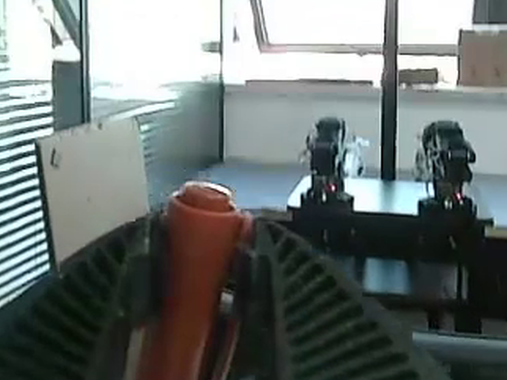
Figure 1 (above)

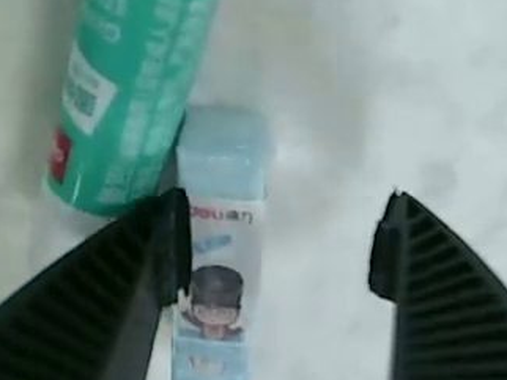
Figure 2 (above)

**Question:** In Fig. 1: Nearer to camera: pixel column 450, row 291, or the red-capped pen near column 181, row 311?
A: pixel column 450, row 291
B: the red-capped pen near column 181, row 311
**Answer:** B

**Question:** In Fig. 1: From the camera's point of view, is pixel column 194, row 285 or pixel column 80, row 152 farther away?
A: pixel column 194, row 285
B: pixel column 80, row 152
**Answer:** B

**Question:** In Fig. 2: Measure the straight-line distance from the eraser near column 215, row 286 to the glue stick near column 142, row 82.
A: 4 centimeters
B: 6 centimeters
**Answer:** A

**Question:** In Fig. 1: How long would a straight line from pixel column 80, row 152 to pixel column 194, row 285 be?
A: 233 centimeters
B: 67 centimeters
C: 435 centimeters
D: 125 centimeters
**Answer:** D

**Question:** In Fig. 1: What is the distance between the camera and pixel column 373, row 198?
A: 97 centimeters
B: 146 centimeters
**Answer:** B

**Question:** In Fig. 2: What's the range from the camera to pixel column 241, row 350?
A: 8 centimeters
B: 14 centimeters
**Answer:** B

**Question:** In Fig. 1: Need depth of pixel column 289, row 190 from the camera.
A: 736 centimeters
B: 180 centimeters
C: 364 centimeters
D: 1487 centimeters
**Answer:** B

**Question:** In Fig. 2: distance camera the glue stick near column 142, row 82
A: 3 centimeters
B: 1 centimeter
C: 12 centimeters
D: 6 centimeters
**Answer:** C

